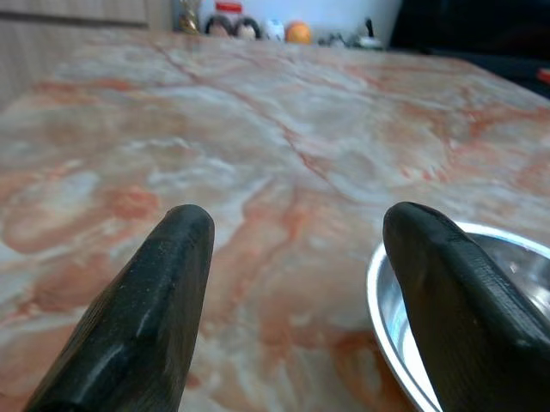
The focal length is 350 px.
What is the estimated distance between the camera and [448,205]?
0.320 metres

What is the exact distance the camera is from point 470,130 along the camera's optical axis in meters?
0.485

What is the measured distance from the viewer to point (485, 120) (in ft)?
1.726

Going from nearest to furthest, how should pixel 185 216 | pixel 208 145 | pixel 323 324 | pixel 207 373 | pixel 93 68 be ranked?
pixel 185 216, pixel 207 373, pixel 323 324, pixel 208 145, pixel 93 68

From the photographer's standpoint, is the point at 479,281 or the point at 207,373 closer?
the point at 479,281

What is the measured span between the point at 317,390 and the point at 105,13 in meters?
0.952

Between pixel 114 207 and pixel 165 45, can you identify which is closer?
pixel 114 207

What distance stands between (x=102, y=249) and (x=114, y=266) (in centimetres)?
2.0

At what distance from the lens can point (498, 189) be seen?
356mm

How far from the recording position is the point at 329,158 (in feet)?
1.206

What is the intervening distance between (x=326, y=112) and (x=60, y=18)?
745 mm

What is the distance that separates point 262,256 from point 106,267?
0.101 m

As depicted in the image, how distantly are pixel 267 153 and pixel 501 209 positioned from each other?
232 millimetres

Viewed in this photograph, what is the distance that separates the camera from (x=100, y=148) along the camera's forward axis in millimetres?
334

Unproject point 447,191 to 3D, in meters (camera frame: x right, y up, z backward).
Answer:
(0.167, 0.013, -0.340)

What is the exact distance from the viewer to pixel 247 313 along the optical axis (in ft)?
0.663

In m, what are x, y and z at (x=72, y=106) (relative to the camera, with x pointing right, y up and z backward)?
(-0.242, 0.116, -0.405)

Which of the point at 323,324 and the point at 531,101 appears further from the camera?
the point at 531,101

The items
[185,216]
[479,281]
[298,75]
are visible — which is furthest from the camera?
[298,75]

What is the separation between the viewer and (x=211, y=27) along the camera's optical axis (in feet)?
4.105

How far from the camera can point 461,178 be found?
0.366m

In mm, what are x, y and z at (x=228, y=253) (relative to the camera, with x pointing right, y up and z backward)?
(-34, -34, -240)

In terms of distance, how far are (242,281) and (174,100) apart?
315 millimetres
